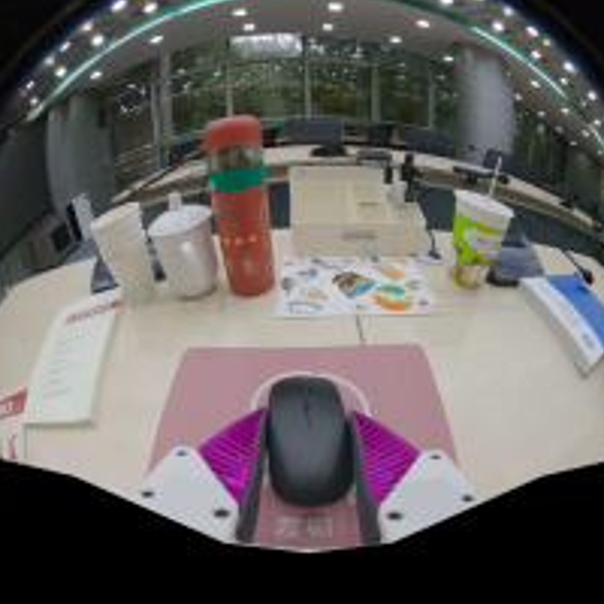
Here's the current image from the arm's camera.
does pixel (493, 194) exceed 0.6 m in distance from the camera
yes
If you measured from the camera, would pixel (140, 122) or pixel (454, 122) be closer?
pixel (140, 122)
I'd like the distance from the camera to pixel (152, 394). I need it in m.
~0.23 m
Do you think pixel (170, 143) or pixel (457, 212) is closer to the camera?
pixel (457, 212)
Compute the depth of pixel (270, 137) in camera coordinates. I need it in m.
~2.12 m
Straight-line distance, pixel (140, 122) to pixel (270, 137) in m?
~3.31 m
